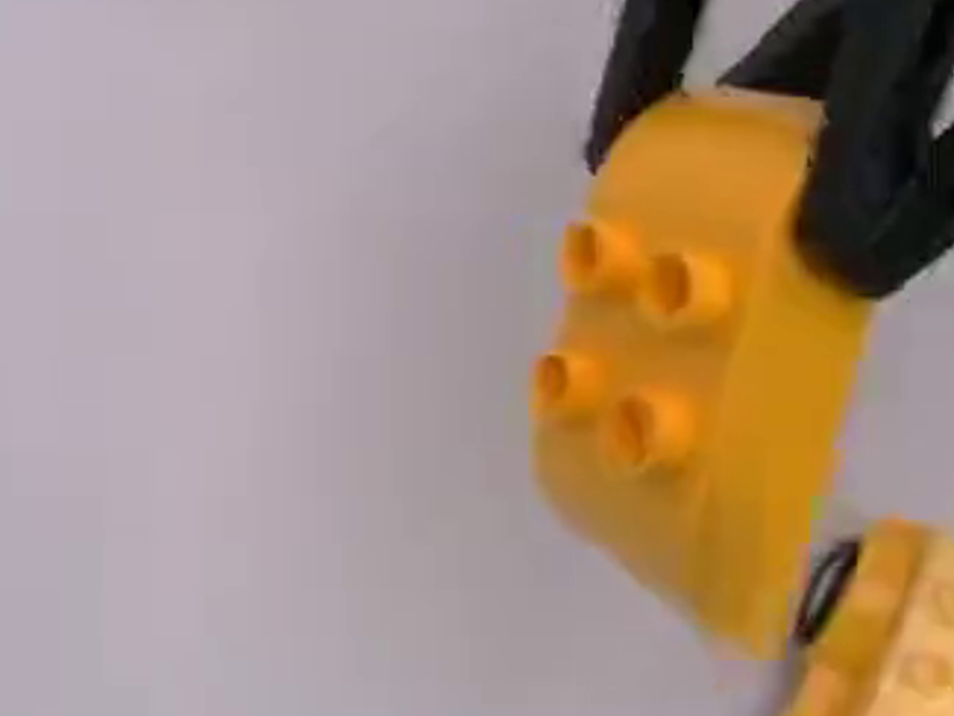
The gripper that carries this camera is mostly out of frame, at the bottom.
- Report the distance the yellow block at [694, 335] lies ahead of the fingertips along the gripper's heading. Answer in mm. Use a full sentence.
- Along the tool axis, the yellow block at [694, 335] sits beyond the tool tip by 35 millimeters.
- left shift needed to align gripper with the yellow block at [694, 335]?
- No.
